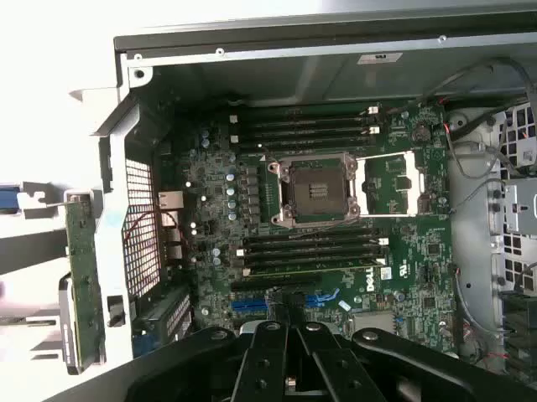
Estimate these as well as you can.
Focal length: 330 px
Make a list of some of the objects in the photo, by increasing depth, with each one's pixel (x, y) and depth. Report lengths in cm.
- metal bracket: [138, 77]; 20.3 cm
- green circuit board card: [80, 221]; 30.3 cm
- metal bracket: [417, 179]; 30.4 cm
- green computer motherboard: [344, 206]; 35.1 cm

